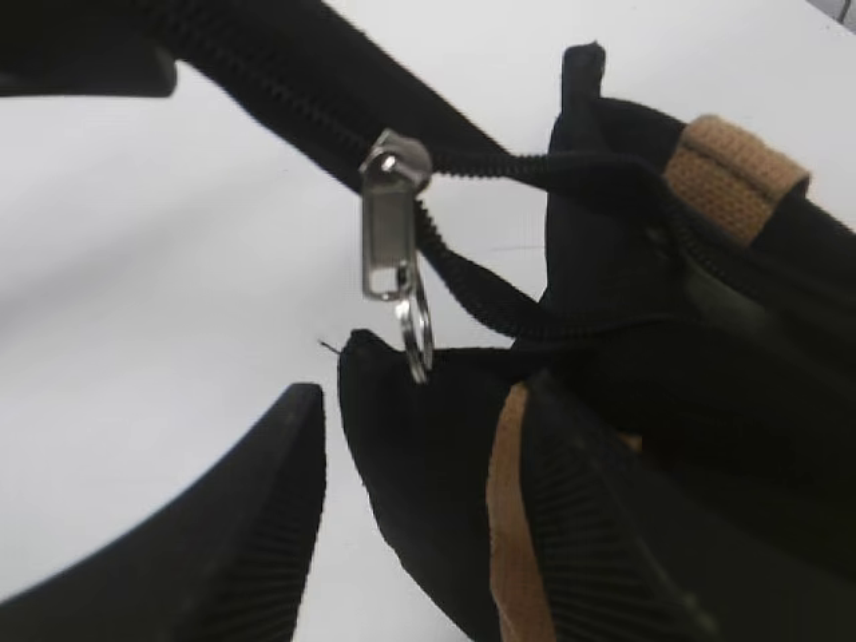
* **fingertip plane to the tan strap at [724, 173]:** 5.4 cm
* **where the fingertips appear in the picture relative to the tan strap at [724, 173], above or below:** Below
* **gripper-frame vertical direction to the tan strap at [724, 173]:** Up
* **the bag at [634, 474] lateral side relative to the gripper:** Right
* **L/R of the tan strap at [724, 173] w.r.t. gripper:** Right
